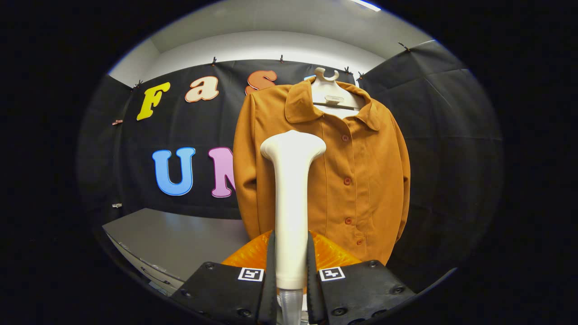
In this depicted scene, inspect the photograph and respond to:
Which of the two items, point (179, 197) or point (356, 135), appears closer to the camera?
point (356, 135)

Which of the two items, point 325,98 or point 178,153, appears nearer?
point 325,98

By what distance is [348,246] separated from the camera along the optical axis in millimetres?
272

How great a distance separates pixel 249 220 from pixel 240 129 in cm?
21.8

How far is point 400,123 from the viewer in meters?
0.669

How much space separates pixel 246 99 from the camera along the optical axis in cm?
30.5

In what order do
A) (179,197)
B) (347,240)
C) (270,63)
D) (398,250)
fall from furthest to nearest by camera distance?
(270,63), (179,197), (398,250), (347,240)

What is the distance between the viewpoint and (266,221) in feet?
0.861

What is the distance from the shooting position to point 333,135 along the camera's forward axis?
11.46 inches

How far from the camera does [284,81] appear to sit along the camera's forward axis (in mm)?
849

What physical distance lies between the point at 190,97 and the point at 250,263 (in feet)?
3.456

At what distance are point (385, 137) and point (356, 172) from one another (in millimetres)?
142

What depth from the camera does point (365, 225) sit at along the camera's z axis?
28.5cm

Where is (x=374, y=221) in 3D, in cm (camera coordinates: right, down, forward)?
(19.5, 14.3, 28.9)

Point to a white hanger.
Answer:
[331,92]

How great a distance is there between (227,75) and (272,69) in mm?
321

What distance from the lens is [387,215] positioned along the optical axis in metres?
0.293

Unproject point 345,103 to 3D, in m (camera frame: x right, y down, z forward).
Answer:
(0.131, -0.181, 0.311)
